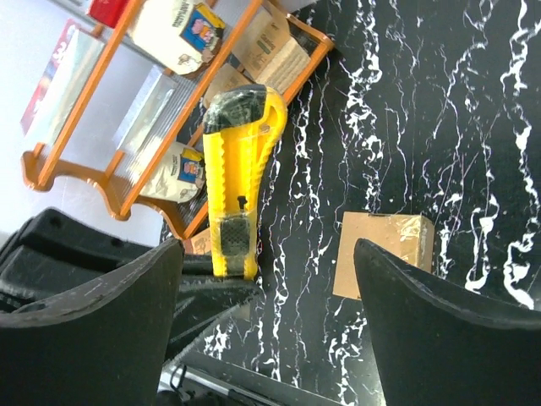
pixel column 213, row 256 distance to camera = 6.8 inches
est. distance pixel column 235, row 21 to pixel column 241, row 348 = 22.1 inches
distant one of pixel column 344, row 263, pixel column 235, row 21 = pixel column 235, row 21
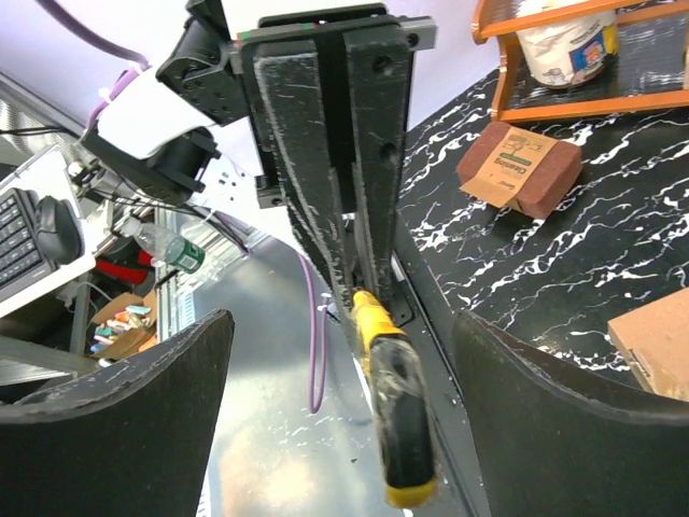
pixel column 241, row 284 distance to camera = 35.2 inches
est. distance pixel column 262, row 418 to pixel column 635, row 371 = 21.7 inches
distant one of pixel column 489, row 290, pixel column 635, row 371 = pixel column 489, row 290
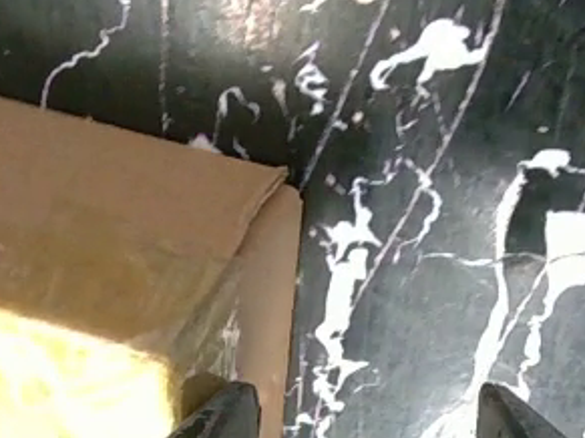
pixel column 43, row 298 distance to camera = 5.0 inches
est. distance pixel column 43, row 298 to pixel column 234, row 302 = 1.3 inches
